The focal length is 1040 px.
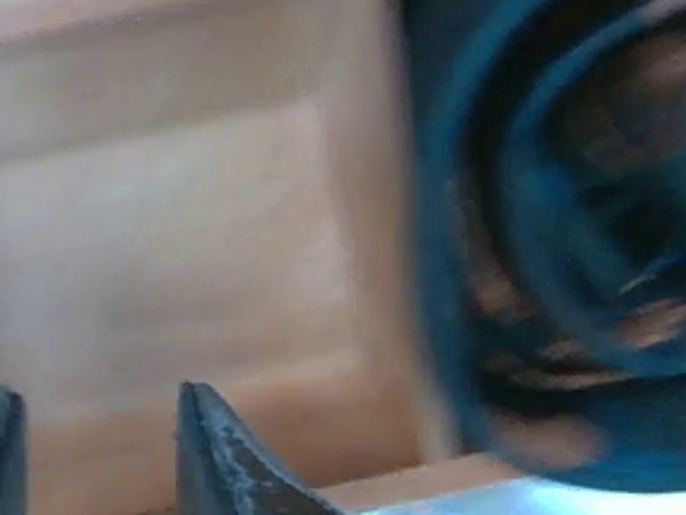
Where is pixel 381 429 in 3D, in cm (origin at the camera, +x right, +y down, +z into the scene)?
(0.7, 3.6, 22.4)

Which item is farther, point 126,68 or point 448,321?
point 126,68

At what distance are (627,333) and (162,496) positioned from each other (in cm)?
10.4

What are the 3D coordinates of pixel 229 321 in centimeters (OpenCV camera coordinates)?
(-2.3, 1.3, 21.1)

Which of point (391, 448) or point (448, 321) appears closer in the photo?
point (448, 321)

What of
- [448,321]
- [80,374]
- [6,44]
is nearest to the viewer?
[448,321]

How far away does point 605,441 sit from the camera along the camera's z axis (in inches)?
6.33

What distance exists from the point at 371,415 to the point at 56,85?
95mm

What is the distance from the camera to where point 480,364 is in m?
0.16

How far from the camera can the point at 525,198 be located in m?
0.15

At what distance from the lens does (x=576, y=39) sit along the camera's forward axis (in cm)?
14.3

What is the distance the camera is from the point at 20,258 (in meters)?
0.20

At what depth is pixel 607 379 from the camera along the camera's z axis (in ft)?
0.54

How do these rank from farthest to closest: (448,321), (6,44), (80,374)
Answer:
(80,374)
(6,44)
(448,321)

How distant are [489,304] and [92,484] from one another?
102 mm

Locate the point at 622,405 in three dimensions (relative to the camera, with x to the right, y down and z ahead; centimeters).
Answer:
(4.0, 2.2, 16.4)

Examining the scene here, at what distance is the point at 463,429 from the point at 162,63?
87 millimetres

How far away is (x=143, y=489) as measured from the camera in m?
0.22

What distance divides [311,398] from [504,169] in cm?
8.6

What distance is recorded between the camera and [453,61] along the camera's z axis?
0.14 m

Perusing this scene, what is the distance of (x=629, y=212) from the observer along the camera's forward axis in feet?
0.54

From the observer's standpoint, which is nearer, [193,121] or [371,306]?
[193,121]
